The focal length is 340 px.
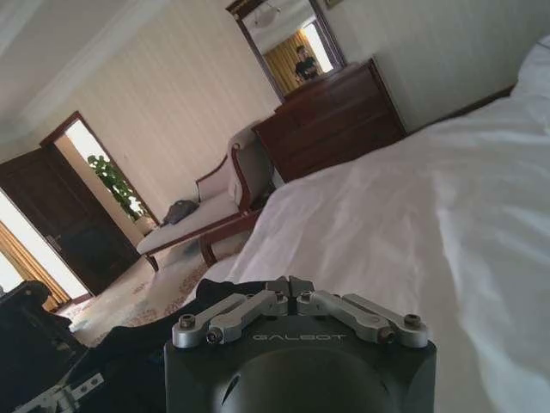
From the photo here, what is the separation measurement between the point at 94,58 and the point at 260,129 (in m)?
2.208

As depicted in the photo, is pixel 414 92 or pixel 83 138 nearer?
pixel 414 92

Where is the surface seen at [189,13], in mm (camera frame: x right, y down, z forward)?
(-781, -1869, 3189)

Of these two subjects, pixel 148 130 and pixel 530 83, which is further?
pixel 148 130

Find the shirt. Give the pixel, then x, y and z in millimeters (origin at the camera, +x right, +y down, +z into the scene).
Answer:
[138, 340], at (-135, 134, 342)

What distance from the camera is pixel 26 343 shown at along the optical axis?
2.655m

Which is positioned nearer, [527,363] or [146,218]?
[527,363]

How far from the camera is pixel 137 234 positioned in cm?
516.2

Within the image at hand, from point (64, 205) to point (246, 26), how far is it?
3.309 metres

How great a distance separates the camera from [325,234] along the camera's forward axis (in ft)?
3.130

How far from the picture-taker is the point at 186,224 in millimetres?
3553

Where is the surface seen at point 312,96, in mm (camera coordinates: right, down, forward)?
(338, -923, 2766)

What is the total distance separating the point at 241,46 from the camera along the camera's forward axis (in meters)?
3.198

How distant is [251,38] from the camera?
3.088 metres

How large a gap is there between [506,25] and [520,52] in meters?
0.233

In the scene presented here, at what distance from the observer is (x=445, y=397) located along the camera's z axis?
41.1 cm

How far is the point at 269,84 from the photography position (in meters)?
3.286

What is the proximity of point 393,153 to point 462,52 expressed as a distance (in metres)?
2.135
